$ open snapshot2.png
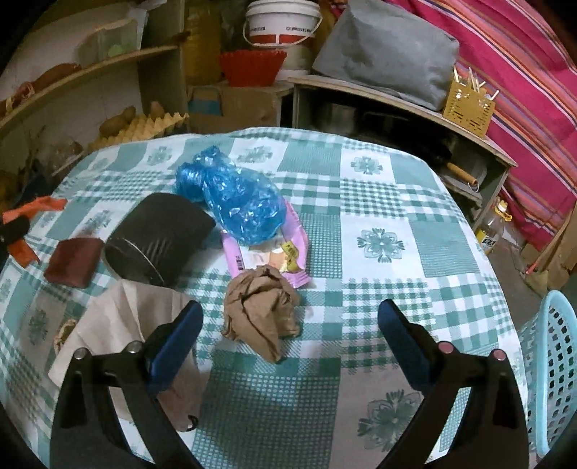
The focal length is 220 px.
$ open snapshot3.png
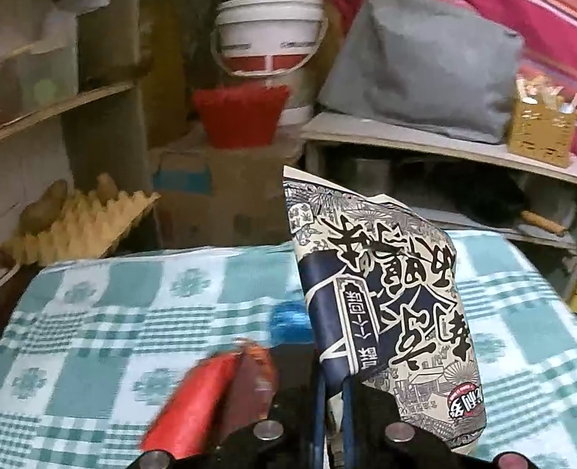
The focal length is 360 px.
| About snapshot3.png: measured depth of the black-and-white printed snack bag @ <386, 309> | 12.0 centimetres |
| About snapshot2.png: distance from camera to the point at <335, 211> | 22.3 centimetres |
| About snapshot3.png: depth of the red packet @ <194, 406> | 21.3 centimetres |
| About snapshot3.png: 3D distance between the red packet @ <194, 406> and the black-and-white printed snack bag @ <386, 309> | 15.8 centimetres |
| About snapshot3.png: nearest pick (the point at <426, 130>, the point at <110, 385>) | the point at <110, 385> |
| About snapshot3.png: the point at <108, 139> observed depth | 75.4 centimetres |
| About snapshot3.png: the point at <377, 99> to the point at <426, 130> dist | 15.3 centimetres |
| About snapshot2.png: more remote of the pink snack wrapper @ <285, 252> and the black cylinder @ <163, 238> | the pink snack wrapper |
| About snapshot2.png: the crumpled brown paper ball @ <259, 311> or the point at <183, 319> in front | the point at <183, 319> |
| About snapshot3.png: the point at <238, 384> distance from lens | 22.6 centimetres |
